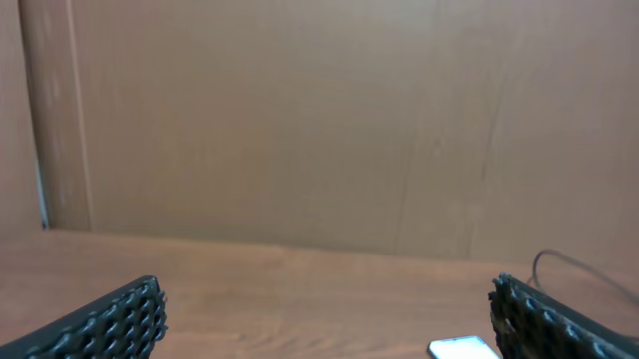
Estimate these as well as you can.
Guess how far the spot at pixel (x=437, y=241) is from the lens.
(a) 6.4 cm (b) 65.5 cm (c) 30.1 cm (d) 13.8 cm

b

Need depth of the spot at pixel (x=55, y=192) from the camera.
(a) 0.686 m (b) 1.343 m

a

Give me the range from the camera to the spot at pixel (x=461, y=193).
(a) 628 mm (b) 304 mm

a

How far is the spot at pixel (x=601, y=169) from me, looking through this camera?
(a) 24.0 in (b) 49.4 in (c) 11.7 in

a

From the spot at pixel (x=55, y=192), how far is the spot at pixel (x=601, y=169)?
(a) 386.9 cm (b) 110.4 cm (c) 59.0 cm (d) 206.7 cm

b

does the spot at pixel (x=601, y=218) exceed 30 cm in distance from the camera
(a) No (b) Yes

b

